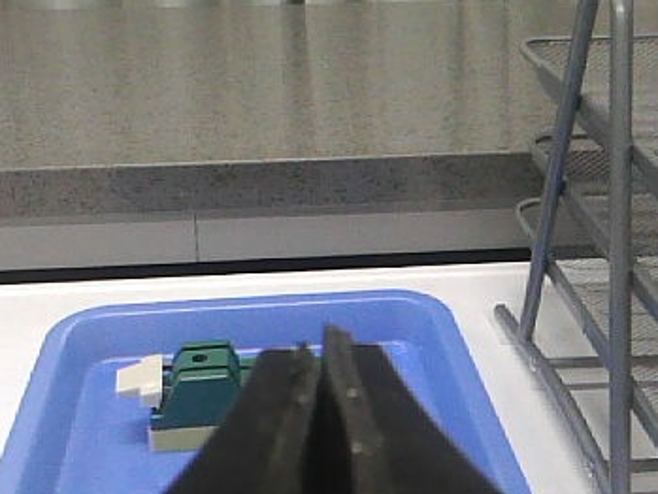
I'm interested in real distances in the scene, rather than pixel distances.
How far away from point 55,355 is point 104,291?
139 mm

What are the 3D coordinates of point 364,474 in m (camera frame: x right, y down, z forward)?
(0.003, 0.020, 0.083)

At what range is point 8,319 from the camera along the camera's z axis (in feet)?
2.200

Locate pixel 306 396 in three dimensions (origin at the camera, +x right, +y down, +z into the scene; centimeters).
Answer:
(-0.3, 1.7, 10.4)

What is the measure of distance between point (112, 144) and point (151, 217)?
0.239ft

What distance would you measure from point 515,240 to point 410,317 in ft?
0.526

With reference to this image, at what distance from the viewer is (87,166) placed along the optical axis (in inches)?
27.05

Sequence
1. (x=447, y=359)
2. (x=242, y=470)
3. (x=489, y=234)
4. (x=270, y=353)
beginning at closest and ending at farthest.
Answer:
1. (x=242, y=470)
2. (x=270, y=353)
3. (x=447, y=359)
4. (x=489, y=234)

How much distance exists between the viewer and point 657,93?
0.615 metres

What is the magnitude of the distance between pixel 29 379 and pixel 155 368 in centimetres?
7.9

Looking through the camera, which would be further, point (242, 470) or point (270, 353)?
point (270, 353)

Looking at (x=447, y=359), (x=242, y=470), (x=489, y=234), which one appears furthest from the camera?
(x=489, y=234)

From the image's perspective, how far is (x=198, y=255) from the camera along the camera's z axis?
2.404ft

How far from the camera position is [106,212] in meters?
0.705

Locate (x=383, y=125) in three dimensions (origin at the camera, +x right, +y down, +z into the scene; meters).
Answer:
(0.046, -0.102, 0.770)

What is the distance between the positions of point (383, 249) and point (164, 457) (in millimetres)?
279

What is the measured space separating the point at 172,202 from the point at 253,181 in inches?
2.54

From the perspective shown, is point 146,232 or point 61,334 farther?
point 146,232

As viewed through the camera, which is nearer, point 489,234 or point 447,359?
point 447,359

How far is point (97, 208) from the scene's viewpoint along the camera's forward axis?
0.702 metres

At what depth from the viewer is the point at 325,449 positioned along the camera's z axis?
10.8 centimetres

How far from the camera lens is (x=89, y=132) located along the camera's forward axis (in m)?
0.758

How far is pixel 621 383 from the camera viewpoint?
449 millimetres
